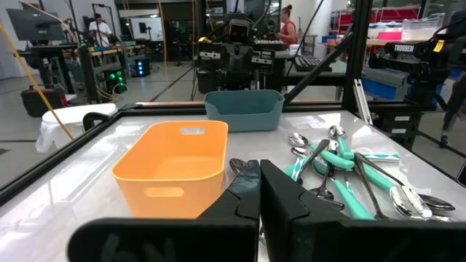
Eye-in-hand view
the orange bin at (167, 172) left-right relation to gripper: left
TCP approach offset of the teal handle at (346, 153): 275mm
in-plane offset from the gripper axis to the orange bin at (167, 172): left: 129mm, then down: 151mm
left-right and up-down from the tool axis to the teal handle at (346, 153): right: 183mm, then down: 118mm
